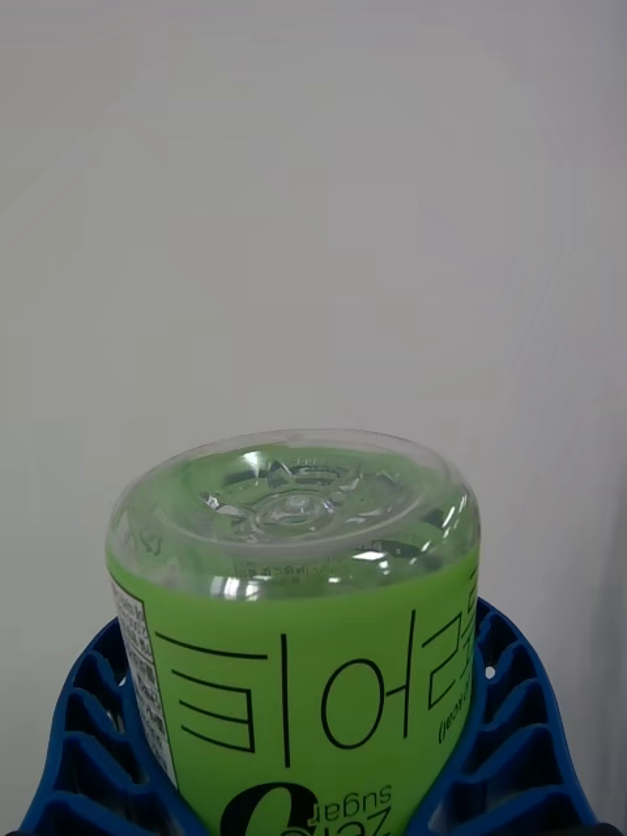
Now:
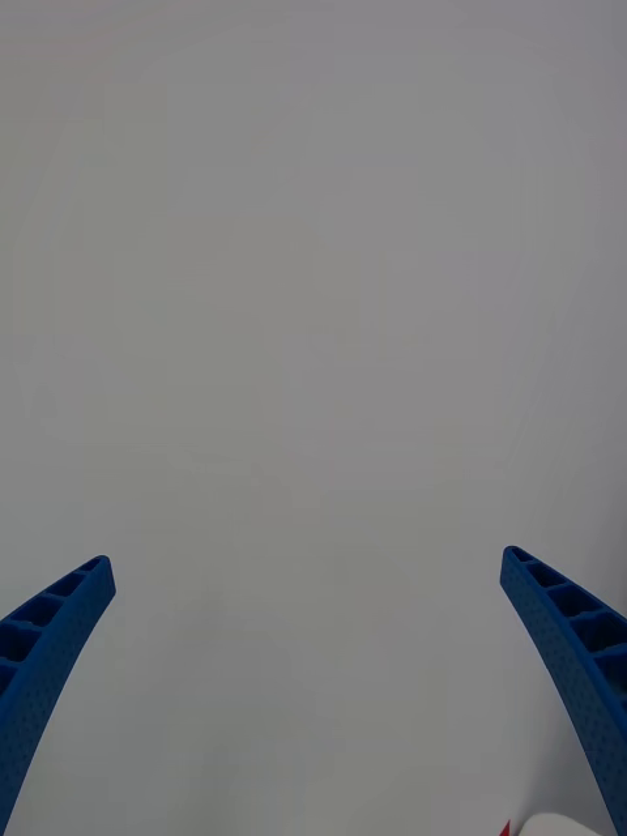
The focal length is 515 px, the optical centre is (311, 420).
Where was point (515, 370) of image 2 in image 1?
[469, 410]
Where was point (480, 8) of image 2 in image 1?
[429, 72]
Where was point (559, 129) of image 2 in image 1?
[508, 183]
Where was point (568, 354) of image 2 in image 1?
[522, 394]
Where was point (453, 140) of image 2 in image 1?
[405, 192]
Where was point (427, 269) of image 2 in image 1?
[380, 314]
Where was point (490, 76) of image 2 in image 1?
[440, 133]
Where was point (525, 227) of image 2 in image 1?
[477, 274]
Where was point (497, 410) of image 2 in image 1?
[451, 449]
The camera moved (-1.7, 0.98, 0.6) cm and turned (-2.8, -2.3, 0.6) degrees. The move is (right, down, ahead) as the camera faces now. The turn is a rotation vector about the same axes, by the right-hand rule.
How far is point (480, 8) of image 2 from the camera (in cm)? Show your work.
In image 1: (429, 72)
Lens distortion: small
Corrected for the turn = (429, 72) rotated by (2.8, 2.3, -0.6) degrees = (452, 29)
Shift in x = 452 - 480 = -28 px
Pixels from centre = 452 - 311 = 141 px
Depth = (focal length · move right - pixels from centre · move ahead) / shift = (515 · (-1.7) - 141 · 0.6) / (-28) = (-875.5 - 84.6) / (-28) = -960.1 / (-28) = 34.3 cm
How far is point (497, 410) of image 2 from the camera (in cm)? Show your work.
In image 1: (451, 449)
Lens distortion: small
Corrected for the turn = (451, 449) rotated by (2.8, 2.3, -0.6) degrees = (473, 422)
Shift in x = 473 - 497 = -24 px
Pixels from centre = 473 - 311 = 162 px
Depth = (focal length · move right - pixels from centre · move ahead) / shift = (515 · (-1.7) - 162 · 0.6) / (-24) = (-875.5 - 97.2) / (-24) = -972.7 / (-24) = 40.5 cm
